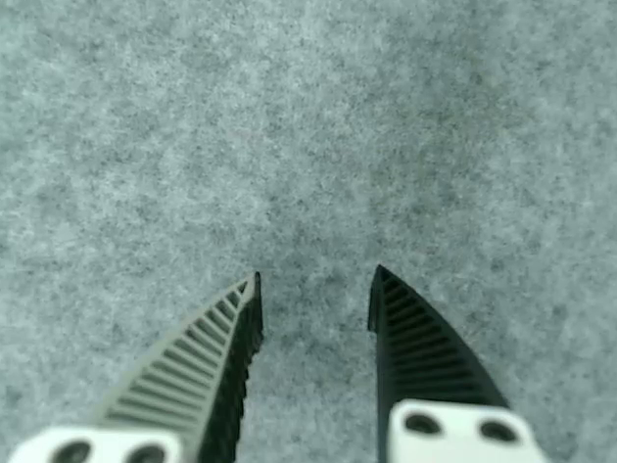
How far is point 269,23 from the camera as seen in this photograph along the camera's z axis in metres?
0.13

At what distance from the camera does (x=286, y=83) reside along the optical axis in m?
0.14

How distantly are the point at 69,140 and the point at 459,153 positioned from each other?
12.0 centimetres

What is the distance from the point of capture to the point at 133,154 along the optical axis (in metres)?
0.13

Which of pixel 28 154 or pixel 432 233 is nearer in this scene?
pixel 28 154

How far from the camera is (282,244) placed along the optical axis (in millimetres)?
137

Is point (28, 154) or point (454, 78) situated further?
point (454, 78)

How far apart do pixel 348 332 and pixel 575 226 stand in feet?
0.29

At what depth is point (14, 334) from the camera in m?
0.12

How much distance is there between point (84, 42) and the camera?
0.13 m

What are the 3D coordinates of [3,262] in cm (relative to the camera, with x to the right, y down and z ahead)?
(-8.4, 0.9, 12.2)

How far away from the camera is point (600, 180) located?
0.16 m

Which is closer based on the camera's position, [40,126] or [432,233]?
[40,126]

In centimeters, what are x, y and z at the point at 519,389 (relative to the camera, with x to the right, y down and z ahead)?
(7.4, 5.5, 15.5)

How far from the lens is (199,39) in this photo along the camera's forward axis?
132 millimetres

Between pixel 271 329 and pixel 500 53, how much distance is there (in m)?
0.12

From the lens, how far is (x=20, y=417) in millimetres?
125

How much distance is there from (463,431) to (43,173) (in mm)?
122

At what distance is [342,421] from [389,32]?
125 mm

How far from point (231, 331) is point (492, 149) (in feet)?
0.35

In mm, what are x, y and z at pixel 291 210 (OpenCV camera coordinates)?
(-5, -6, 137)
